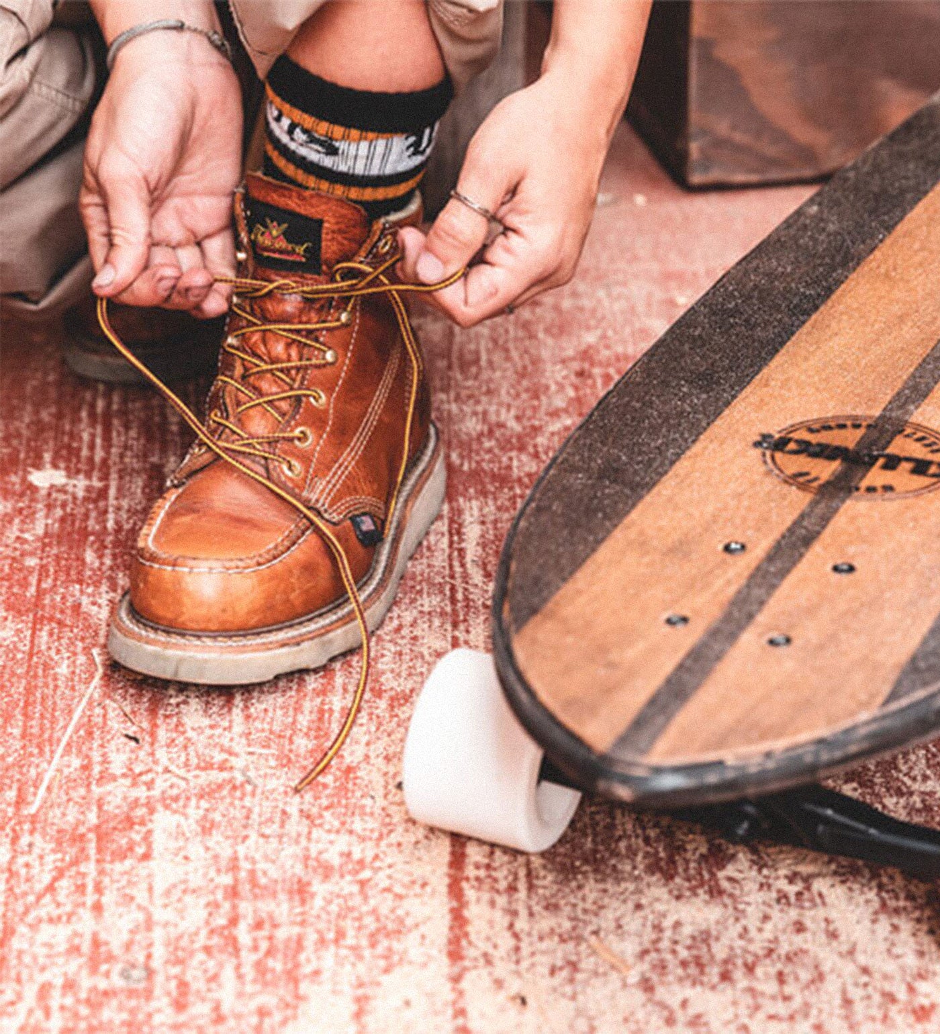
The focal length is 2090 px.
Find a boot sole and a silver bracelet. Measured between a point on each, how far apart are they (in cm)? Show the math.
Boot sole: at (300, 633), depth ≈ 109.4 cm
Silver bracelet: at (166, 25), depth ≈ 118.3 cm
Difference across the image ≈ 34.9 cm
Depth difference = 118.3 - 109.4 = 8.9 cm
Distance = √(difference across the image² + depth difference²) = √(34.9² + 8.9²) = 36.0 cm
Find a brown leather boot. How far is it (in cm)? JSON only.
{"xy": [307, 444], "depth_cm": 112.9}
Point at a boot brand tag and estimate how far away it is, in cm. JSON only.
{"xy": [283, 238], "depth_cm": 113.4}
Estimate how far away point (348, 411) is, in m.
1.149
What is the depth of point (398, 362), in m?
1.191
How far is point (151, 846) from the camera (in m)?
1.009
